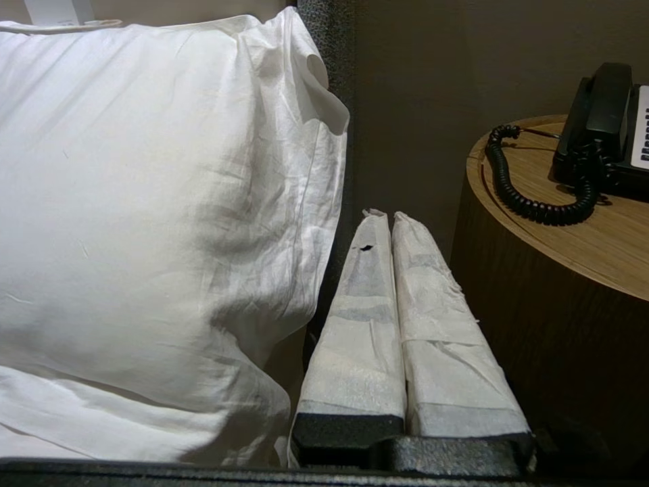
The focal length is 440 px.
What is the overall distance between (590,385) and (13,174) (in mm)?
466

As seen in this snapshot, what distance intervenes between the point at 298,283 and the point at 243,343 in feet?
0.242

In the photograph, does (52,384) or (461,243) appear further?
(461,243)

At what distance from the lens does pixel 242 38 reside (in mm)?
427

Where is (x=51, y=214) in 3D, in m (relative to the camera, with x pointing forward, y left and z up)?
(0.288, 0.171, 0.018)

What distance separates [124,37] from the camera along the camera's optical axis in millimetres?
423

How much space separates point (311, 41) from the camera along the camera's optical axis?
0.398 meters

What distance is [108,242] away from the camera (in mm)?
280

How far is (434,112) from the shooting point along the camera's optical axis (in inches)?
27.69

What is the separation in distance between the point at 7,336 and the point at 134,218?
9.8cm

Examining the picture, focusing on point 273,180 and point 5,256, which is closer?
point 5,256

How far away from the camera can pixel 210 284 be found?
0.287m

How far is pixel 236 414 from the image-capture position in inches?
11.07

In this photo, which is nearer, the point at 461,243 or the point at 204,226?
the point at 204,226

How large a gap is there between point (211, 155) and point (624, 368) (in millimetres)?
358

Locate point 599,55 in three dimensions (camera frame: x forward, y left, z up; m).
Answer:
(0.617, -0.398, 0.271)

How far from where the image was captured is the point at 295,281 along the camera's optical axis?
364 mm

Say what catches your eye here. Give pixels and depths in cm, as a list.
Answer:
- handset (604,101): 43.5 cm
